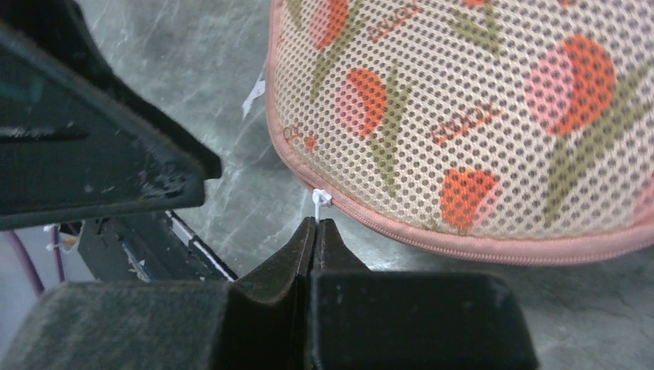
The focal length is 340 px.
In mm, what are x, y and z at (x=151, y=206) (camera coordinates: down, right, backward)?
(7, -53, -97)

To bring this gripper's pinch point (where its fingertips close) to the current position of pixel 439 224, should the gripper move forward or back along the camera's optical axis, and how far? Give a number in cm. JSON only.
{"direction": "back", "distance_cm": 3.6}

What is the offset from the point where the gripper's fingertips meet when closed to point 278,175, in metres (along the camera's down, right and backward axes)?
(-0.024, -0.032, -0.079)

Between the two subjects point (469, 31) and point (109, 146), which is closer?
point (109, 146)

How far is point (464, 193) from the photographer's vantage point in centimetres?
10.9

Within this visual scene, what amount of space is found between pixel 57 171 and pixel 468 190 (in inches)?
4.69

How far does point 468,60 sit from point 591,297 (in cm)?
10.3

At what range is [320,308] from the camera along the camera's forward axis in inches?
1.25

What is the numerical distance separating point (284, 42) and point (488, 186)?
0.112 metres

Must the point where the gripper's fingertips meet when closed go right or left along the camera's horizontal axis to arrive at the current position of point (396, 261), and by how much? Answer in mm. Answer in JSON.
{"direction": "right", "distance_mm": 39}

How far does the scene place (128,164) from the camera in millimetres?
94

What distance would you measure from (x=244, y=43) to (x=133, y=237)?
0.214 meters

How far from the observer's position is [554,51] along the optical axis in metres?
0.103

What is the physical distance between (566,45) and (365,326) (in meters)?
0.114

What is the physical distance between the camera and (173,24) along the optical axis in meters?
0.327

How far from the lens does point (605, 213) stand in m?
0.095

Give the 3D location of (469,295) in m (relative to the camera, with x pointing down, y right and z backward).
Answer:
(0.011, 0.013, -0.032)

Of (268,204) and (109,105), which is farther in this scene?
(268,204)

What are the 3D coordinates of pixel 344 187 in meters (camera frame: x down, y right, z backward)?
(0.002, 0.004, -0.130)

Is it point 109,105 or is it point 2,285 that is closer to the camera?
point 109,105

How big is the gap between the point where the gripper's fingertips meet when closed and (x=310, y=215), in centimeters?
6.0

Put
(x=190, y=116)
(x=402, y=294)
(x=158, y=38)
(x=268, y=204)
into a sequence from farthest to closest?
(x=158, y=38)
(x=190, y=116)
(x=268, y=204)
(x=402, y=294)

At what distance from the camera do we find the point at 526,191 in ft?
0.334

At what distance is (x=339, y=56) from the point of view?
0.461 feet

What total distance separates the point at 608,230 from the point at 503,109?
4.7cm

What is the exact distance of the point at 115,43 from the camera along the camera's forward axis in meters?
0.398

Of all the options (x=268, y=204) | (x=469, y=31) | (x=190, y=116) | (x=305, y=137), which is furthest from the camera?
(x=190, y=116)
